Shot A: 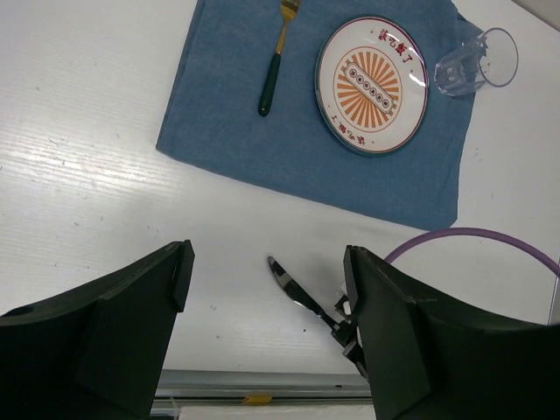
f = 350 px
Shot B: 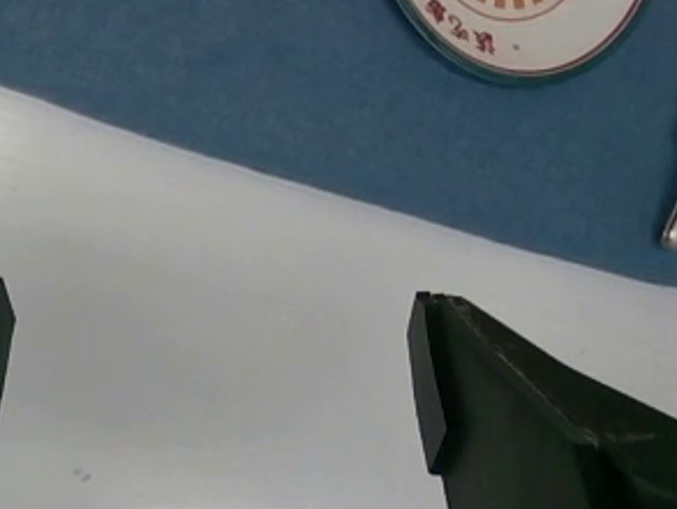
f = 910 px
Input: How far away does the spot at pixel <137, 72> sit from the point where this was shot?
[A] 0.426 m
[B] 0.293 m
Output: [A]
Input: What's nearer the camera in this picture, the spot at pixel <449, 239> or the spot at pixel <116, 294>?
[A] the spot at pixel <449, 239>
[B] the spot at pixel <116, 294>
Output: [B]
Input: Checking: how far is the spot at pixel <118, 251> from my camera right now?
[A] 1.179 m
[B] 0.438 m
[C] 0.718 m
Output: [B]
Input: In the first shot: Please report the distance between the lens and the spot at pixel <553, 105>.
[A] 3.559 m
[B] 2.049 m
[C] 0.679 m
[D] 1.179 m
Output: [C]
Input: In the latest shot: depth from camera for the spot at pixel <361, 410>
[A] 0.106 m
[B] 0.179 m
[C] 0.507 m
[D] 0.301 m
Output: [C]
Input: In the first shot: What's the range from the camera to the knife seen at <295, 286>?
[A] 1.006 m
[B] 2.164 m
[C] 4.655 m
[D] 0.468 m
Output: [D]
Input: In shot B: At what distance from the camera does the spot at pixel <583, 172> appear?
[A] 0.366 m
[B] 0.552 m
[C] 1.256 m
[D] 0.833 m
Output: [B]
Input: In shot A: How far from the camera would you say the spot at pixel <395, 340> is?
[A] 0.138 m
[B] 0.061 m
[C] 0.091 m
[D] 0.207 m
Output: [C]
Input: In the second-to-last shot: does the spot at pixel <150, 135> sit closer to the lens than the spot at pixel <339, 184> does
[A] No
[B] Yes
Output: [B]
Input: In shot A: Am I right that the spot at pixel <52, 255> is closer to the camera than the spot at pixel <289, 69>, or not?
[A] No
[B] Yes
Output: [B]
